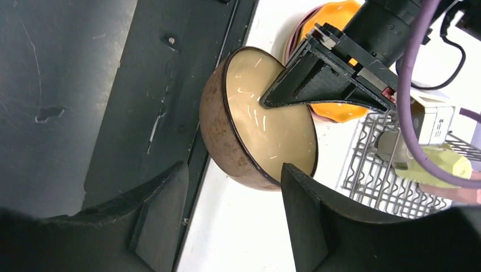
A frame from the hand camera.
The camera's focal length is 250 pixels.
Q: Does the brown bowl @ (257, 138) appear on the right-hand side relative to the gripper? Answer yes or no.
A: Yes.
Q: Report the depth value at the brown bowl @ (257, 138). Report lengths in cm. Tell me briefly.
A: The brown bowl @ (257, 138) lies at roughly 25.6 cm from the camera.
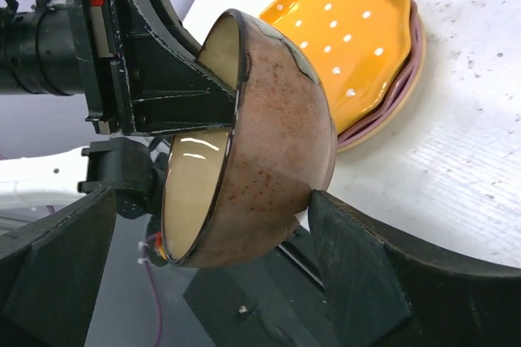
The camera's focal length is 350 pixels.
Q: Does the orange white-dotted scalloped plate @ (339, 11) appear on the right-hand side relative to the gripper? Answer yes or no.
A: Yes.
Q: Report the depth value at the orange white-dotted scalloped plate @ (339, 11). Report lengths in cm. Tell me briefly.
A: The orange white-dotted scalloped plate @ (339, 11) lies at roughly 36.1 cm from the camera.
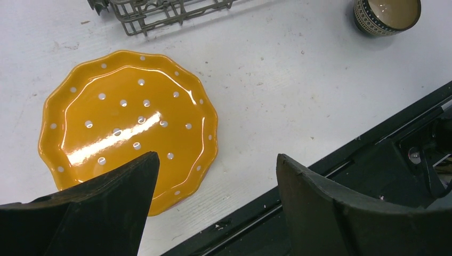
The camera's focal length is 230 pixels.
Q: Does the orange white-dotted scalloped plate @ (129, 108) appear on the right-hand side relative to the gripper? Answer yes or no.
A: No.
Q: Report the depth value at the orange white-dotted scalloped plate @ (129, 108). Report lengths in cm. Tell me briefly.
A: The orange white-dotted scalloped plate @ (129, 108) lies at roughly 28.0 cm from the camera.
